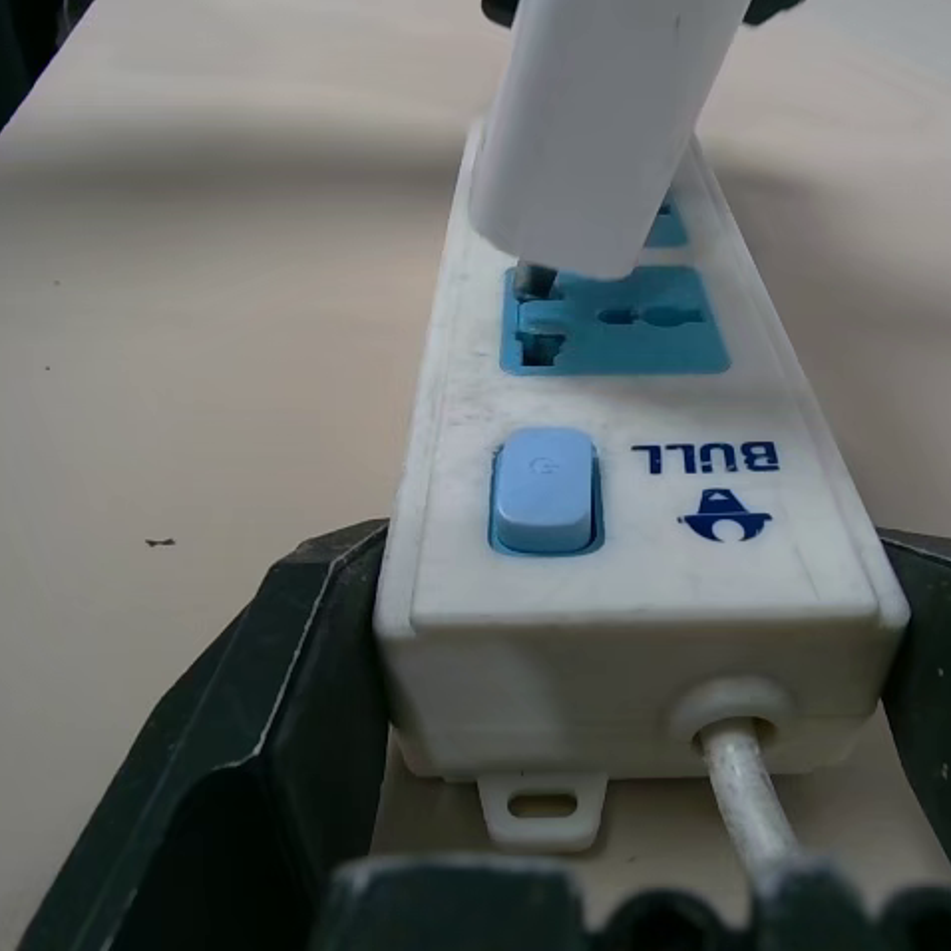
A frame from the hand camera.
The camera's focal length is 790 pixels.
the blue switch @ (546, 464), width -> 1.0 cm
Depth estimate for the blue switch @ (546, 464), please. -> 8.5 cm
